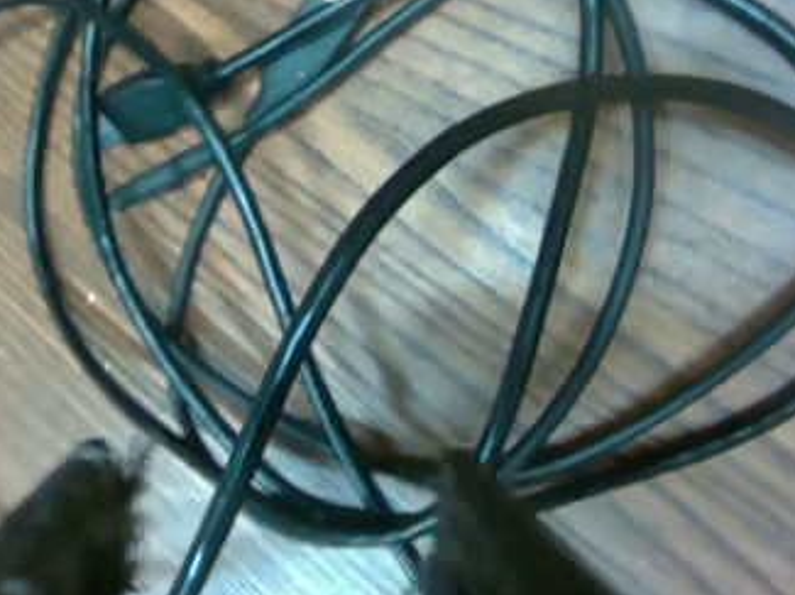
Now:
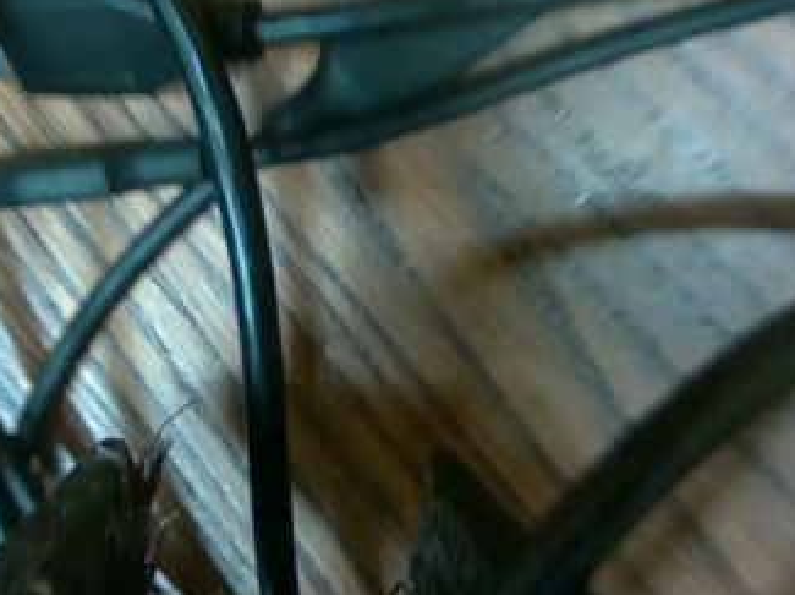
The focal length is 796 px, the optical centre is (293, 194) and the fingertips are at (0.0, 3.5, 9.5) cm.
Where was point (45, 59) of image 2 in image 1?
[131, 122]
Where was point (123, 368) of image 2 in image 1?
[214, 277]
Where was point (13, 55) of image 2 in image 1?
[115, 124]
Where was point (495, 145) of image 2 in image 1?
[363, 93]
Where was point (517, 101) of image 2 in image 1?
[367, 66]
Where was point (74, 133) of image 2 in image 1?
[157, 157]
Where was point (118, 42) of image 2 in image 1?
[158, 100]
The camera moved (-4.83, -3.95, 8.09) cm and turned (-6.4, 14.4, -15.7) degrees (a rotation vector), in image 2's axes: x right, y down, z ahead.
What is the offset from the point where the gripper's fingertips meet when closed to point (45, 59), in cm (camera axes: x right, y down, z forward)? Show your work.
Match in image 1: (131, 122)
Lens distortion: small
Without the rotation = (131, 122) rotated by (6.4, -14.4, 15.7) degrees = (-54, -54)
Shift in y = -54 - 59 = -113 px
Pixels from centre = -54 - 194 = -248 px
Depth = (focal length * move down - pixels from centre * move ahead) / shift = (796 * (-3.95) - (-248) * 8.09) / (-113) = (-3144.2 - (-2006.32)) / (-113) = -1137.88 / (-113) = 10.1 cm
Right of the camera = (x - centre x) * depth / focal length = (45 - 293) * 10.1 / 796 = -3.1 cm
Down from the camera = (y - centre y) * depth / focal length = (59 - 194) * 10.1 / 796 = -1.7 cm
From the fingertips = (right, down, depth) - fingertips = (-3.1, -1.7, 10.1) - (0.0, 3.5, 9.5) = (-3.1, -5.2, 0.6) cm
Between the fingers? no
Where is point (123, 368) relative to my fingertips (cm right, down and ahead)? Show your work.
Match in image 1: (214, 277)
Lens distortion: small
Without the rotation = (214, 277) rotated by (6.4, -14.4, 15.7) degrees = (-3, 136)
Shift in y = 136 - 368 = -232 px
Pixels from centre = 136 - 194 = -58 px
Depth = (focal length * move down - pixels from centre * move ahead) / shift = (796 * (-3.95) - (-58) * 8.09) / (-232) = (-3144.2 - (-469.22)) / (-232) = -2674.98 / (-232) = 11.5 cm
Right of the camera = (x - centre x) * depth / focal length = (123 - 293) * 11.5 / 796 = -2.5 cm
Down from the camera = (y - centre y) * depth / focal length = (368 - 194) * 11.5 / 796 = 2.5 cm
From the fingertips = (right, down, depth) - fingertips = (-2.5, 2.5, 11.5) - (0.0, 3.5, 9.5) = (-2.5, -1.0, 2.0) cm
Between the fingers? no
